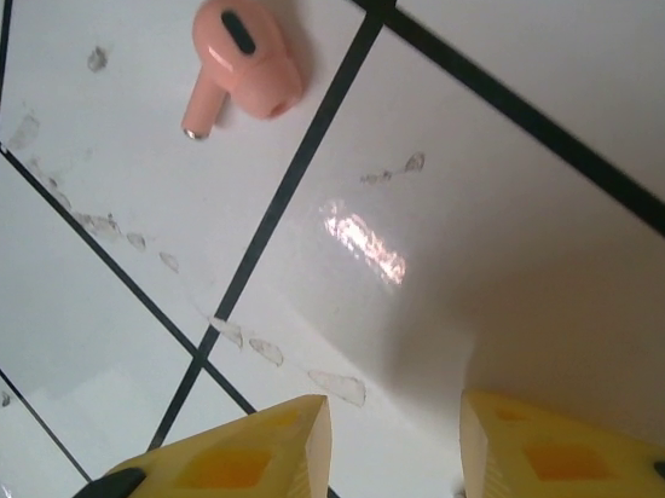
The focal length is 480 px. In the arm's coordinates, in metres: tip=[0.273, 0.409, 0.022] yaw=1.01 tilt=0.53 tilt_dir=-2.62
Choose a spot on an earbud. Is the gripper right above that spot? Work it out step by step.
Earbud: pixel (247, 63)
Spot straight below the gripper: (411, 396)
Gap right in the image ≈ -0.024 m
Gap up in the image ≈ 0.066 m
Image right, in the arm's axes = (cos(yaw), sin(yaw)) = (cos(1.01), sin(1.01)) = (0.532, 0.847)
Image up, in the arm's axes = (-sin(yaw), cos(yaw)) = (-0.847, 0.532)
Move = gap right × image right + gap up × image up = -0.024 × (0.532, 0.847) + 0.066 × (-0.847, 0.532) = (-0.069, 0.015) m
New position = tip + move = (0.273, 0.409) + (-0.069, 0.015) = (0.204, 0.424) m
Distance to move = √((-0.069)² + 0.015²) = 0.071 m
Lined up (within 0.02 m)? 0.071 ≥ 0.02, so no
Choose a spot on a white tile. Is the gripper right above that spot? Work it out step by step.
White tile: pixel (105, 138)
Spot straight below the gripper: (411, 396)
Gap right in the image ≈ -0.086 m
Gap up in the image ≈ 0.054 m
Image right, in the arm's axes = (cos(yaw), sin(yaw)) = (cos(1.01), sin(1.01)) = (0.532, 0.847)
Image up, in the arm's axes = (-sin(yaw), cos(yaw)) = (-0.847, 0.532)
Move = gap right × image right + gap up × image up = -0.086 × (0.532, 0.847) + 0.054 × (-0.847, 0.532) = (-0.091, -0.044) m
New position = tip + move = (0.273, 0.409) + (-0.091, -0.044) = (0.182, 0.365) m
Distance to move = √((-0.091)² + (-0.044)²) = 0.101 m
Lined up (within 0.02 m)? 0.101 ≥ 0.02, so no
